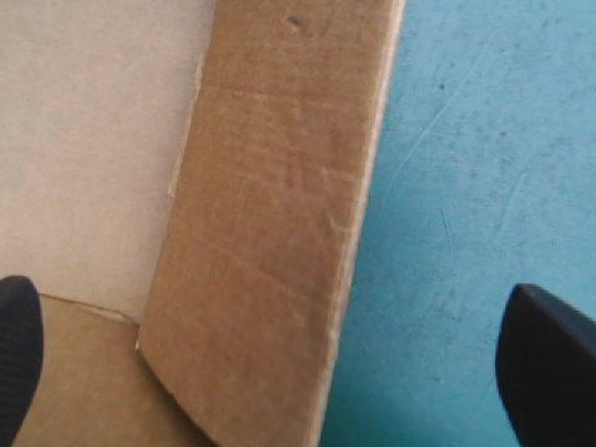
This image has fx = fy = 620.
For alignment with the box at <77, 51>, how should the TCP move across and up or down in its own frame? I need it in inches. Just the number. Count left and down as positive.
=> (+3.3, -0.8)
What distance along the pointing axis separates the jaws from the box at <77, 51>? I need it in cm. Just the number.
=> 16.8
